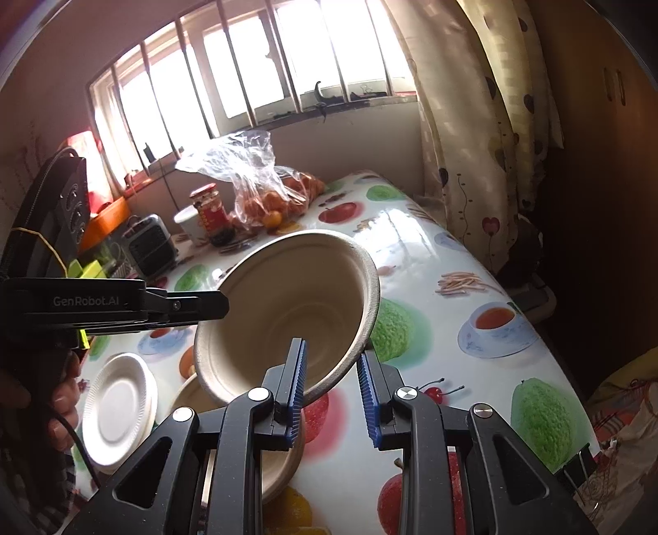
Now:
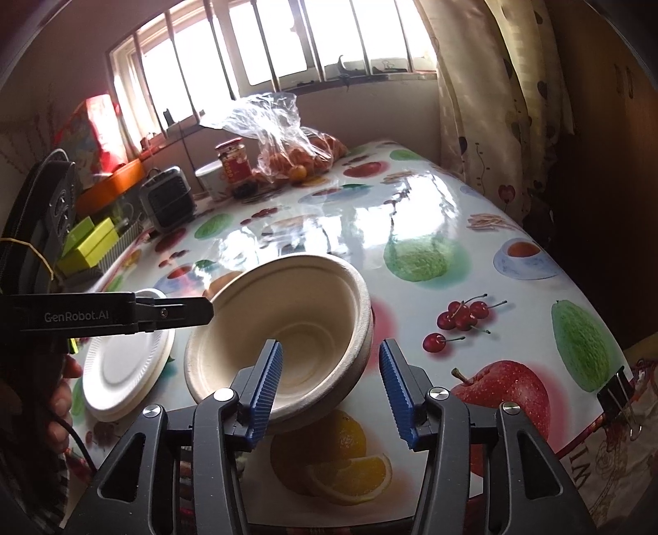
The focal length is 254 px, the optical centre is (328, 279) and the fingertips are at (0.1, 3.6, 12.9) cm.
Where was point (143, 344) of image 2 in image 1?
[132, 406]
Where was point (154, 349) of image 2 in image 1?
[141, 412]
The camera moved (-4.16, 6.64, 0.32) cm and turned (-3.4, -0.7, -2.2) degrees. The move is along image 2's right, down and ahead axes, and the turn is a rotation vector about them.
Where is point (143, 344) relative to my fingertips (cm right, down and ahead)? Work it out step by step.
In image 1: (132, 406)
Lens distortion: too large to triangulate
Estimated depth ≈ 22.4 cm
Right of the camera ≈ -20.9 cm
Down from the camera ≈ 7.3 cm
Offset = (right, down, depth) - fingertips = (-20.9, 7.3, 22.4) - (0.1, 3.6, 12.9) = (-21.0, 3.7, 9.5) cm
Between the fingers? no
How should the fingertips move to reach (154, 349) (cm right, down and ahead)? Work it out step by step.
In image 1: (141, 412)
Lens distortion: too large to triangulate
Estimated depth ≈ 20.0 cm
Right of the camera ≈ -17.1 cm
Down from the camera ≈ 6.9 cm
Offset = (right, down, depth) - fingertips = (-17.1, 6.9, 20.0) - (0.1, 3.6, 12.9) = (-17.2, 3.3, 7.1) cm
Between the fingers? no
